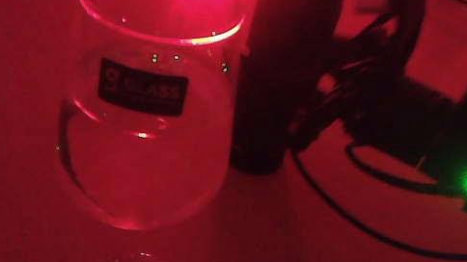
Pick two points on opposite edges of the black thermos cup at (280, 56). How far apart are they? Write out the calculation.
True size: about 6.4 cm
Endpoints: (248, 46), (325, 70)
Size in the image = sqrt((325 - 248)^2 + (70 - 46)^2) = 81 px
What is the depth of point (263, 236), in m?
0.360
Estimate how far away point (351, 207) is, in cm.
40.3
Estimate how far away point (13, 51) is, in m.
0.486
